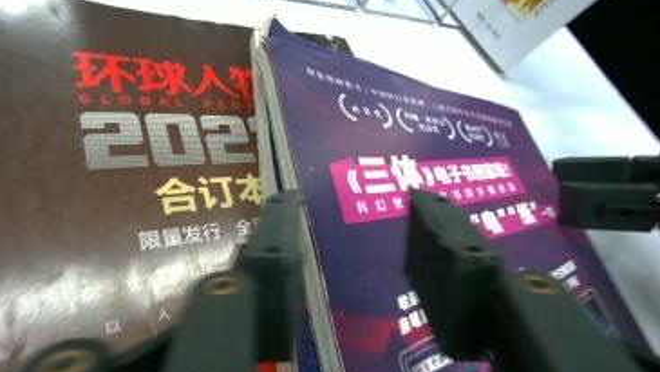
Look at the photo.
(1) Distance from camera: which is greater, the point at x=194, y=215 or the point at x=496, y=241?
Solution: the point at x=496, y=241
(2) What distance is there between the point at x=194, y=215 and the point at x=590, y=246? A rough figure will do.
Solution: approx. 21 cm
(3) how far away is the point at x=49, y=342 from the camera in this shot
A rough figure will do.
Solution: approx. 9 cm
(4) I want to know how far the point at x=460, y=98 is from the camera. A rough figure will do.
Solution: approx. 23 cm
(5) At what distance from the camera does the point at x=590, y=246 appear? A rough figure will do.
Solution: approx. 22 cm
